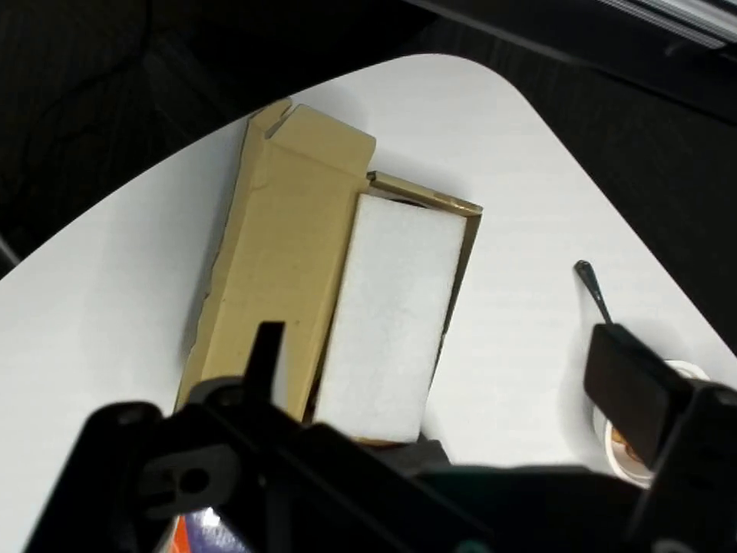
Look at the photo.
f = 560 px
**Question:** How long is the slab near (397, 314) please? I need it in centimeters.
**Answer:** 22.8cm

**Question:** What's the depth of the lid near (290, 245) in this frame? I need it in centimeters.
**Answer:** 49.4cm

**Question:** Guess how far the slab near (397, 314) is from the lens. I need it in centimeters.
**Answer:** 54.1cm

